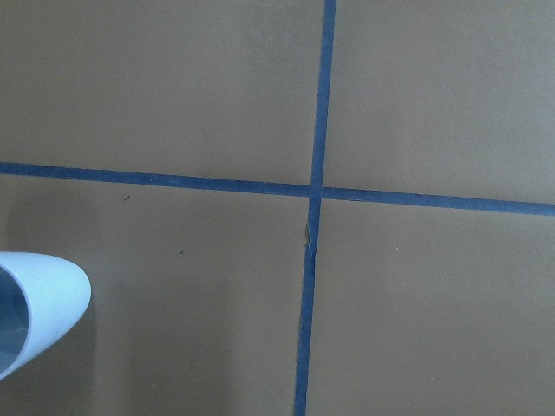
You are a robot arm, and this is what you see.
Prompt: How far is point <246, 334> located from point <155, 143>? I need it in mm.
Response: 180 millimeters

Prompt: How much larger is the depth of point <169, 191> than that of point <75, 301>? I need it in mm.
Response: 48 millimeters

Prompt: I want to know how far point <490, 184> is from the camera. I need it in mm.
Response: 346 millimeters

Prompt: the depth at point <246, 334>? I need it in mm.
Response: 336 millimeters

Prompt: What depth does the camera see point <379, 160> at? I need it in mm.
Response: 345 millimeters

